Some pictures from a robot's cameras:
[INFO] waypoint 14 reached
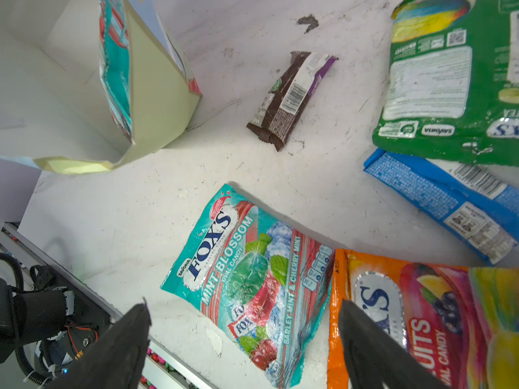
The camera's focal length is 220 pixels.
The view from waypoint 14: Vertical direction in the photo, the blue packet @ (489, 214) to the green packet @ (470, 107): up.
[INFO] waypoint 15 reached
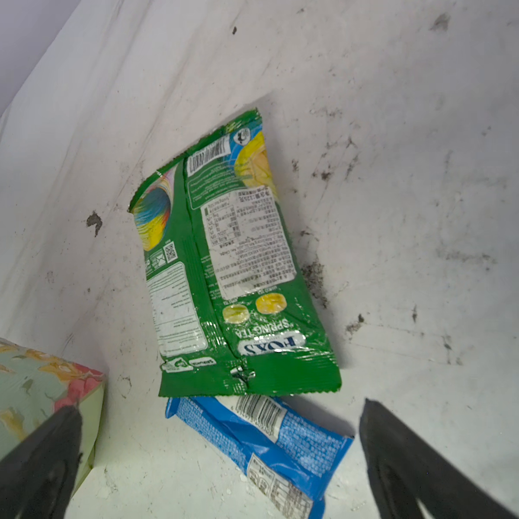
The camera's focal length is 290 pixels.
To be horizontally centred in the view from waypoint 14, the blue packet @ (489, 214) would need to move left.
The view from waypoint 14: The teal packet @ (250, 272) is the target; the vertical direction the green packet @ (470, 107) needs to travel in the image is down.
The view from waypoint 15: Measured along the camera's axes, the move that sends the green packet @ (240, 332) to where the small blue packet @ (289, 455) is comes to 28 mm right, 66 mm down and 8 mm back.
